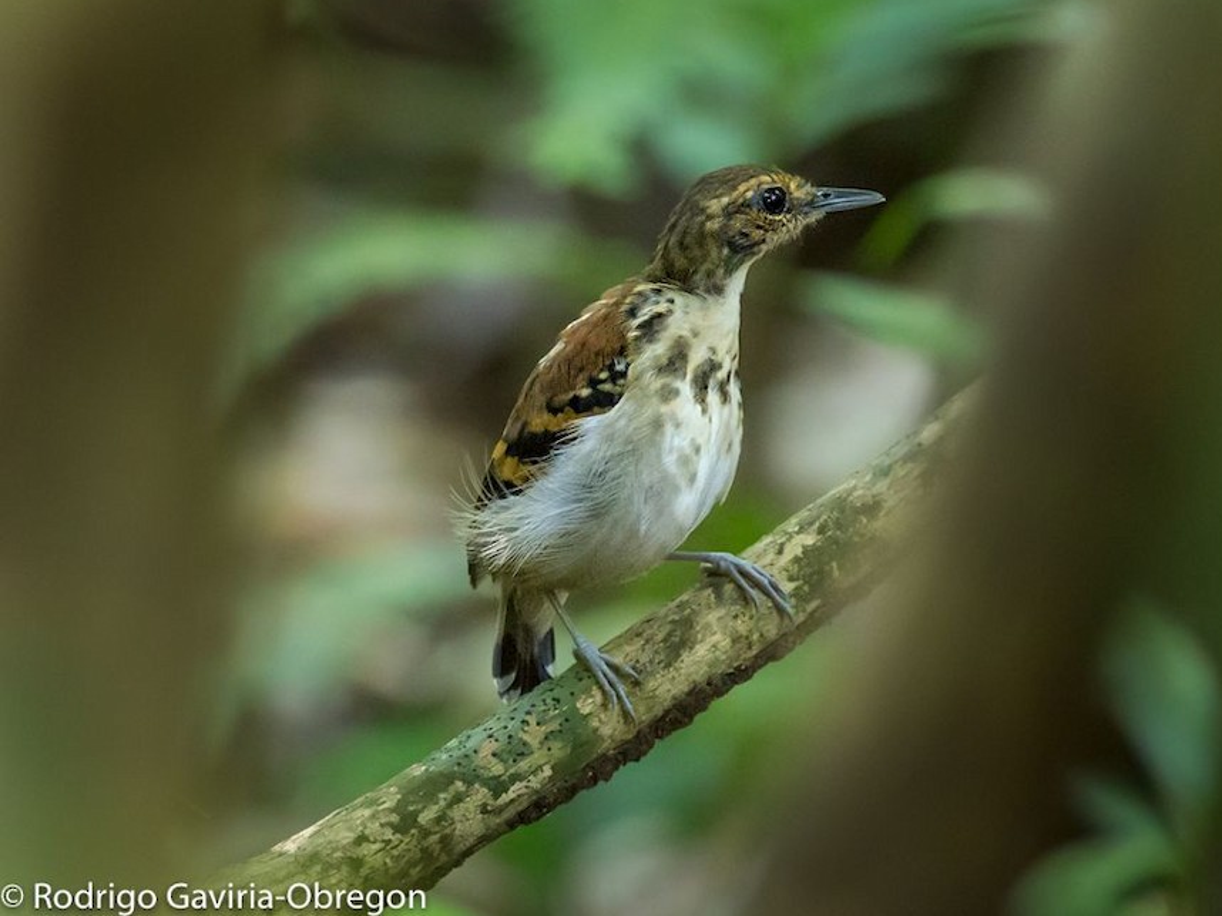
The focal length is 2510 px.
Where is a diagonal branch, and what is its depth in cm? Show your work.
Pixel: (578, 717)
Edge pixels: (230, 881), (963, 409)
Size in pixels = √((963 − 230)² + (881 − 409)²) = 872 px
Physical size ≈ 14.5 cm
Depth = focal length × physical size / size in pixels = 2510 × 14.5 / 872 = 41.7 cm
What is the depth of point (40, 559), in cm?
40.1
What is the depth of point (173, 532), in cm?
41.3
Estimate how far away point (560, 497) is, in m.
0.432
